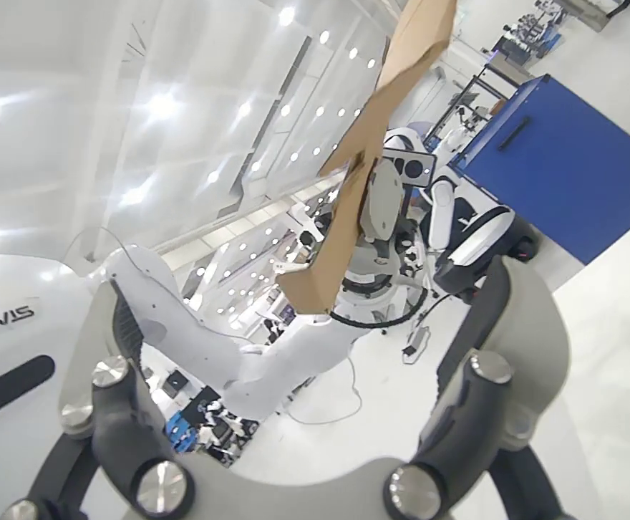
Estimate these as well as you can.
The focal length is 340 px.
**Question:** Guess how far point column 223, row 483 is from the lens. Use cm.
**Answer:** The camera is 5.8 centimeters from point column 223, row 483.

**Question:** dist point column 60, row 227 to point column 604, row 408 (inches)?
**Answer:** About 211.0 inches, straight-line.

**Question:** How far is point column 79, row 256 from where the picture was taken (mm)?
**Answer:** Estimated at 4585 millimeters.

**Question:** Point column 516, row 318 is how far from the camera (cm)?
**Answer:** Around 8.8 centimeters.

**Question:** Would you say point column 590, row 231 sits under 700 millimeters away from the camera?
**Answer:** no

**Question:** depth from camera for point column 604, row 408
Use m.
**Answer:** Its depth is about 0.358 meters.

